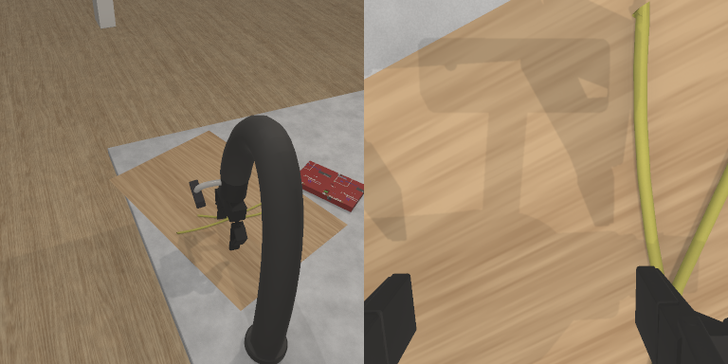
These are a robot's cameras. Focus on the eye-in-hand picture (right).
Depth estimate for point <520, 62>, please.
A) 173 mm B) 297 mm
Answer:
A)
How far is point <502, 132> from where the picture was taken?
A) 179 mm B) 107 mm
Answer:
A)
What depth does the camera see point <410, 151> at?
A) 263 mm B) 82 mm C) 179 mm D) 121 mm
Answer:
C)
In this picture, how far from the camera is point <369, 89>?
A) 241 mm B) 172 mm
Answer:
B)
